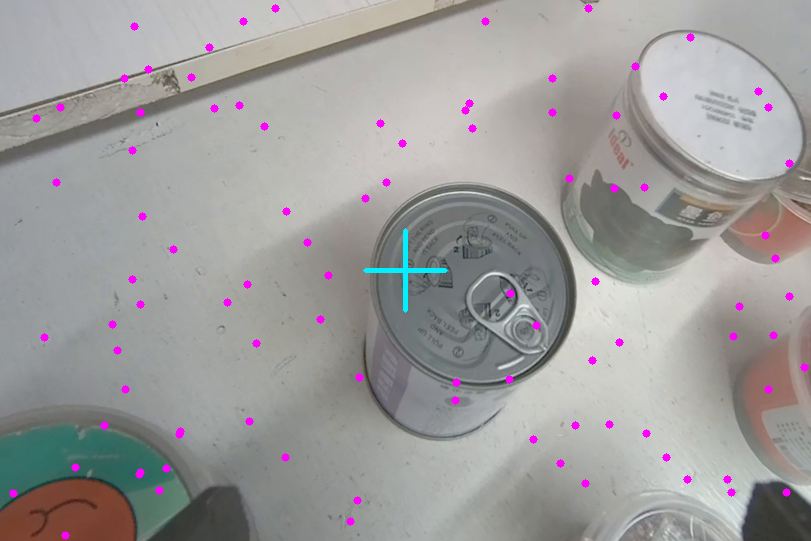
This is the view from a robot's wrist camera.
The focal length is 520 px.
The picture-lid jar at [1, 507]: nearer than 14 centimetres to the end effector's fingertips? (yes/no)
Yes
